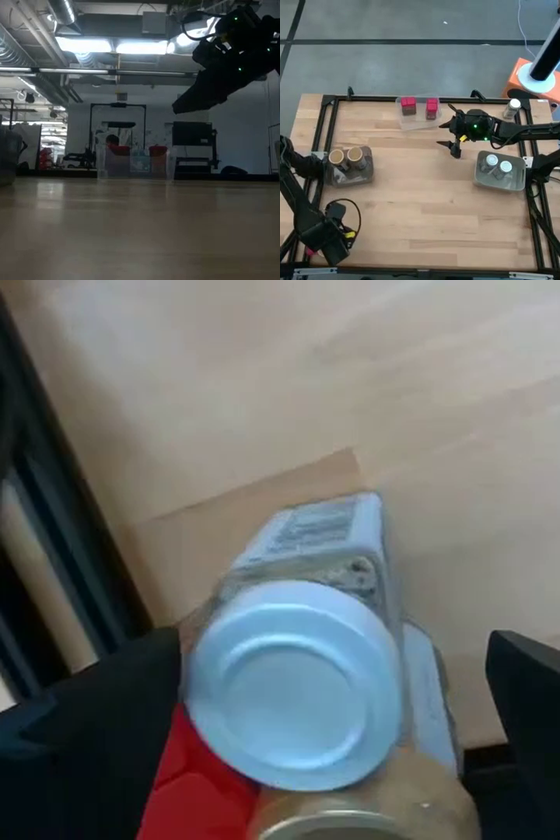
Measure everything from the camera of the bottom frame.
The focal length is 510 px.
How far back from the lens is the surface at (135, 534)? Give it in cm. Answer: 22.1 cm
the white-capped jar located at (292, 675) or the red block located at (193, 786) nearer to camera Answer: the white-capped jar
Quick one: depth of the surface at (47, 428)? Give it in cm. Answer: 20.1 cm
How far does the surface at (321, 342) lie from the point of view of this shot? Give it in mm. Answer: 180 mm
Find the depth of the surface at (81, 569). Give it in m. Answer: 0.211 m
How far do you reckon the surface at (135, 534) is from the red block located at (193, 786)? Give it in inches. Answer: 4.5 in
